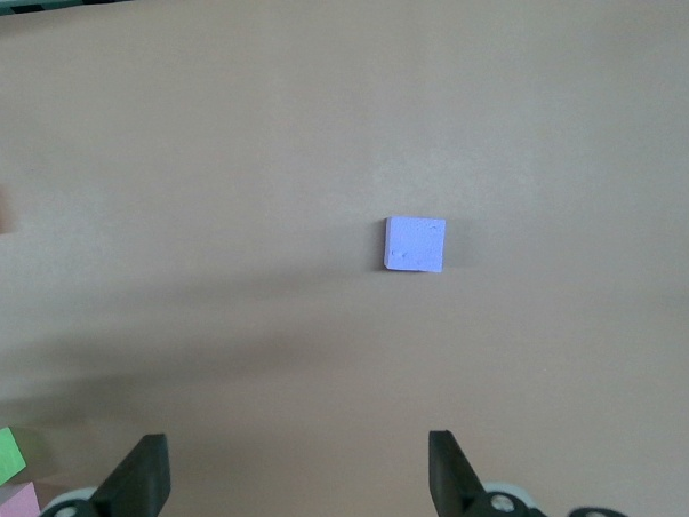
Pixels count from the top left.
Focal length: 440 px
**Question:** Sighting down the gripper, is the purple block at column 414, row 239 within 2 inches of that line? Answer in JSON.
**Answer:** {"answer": false}

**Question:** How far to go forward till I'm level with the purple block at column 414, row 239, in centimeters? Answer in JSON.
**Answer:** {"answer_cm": 33.2}

